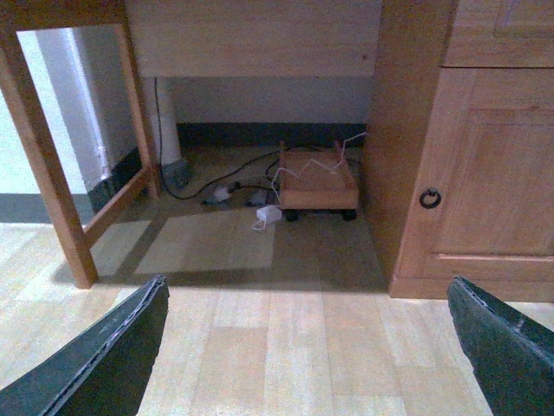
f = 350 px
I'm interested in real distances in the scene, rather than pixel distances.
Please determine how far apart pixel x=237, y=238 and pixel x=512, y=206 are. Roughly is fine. The segment joining pixel x=237, y=238 and pixel x=512, y=206 has a length of 70 cm.
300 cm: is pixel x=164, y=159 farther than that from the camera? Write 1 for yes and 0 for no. 0
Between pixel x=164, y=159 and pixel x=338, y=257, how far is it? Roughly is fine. The real-world distance between pixel x=338, y=257 and pixel x=164, y=159 is approximately 77 cm.
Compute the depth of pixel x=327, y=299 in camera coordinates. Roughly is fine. Pixel x=327, y=299 lies at roughly 84 cm from the camera.
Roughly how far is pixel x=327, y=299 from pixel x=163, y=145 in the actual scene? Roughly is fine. A string stretched from pixel x=327, y=299 to pixel x=163, y=145 would measure 85 cm.
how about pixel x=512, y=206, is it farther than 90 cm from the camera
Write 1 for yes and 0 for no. 0
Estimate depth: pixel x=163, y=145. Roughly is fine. The distance from the camera to pixel x=163, y=145 is 129 cm.
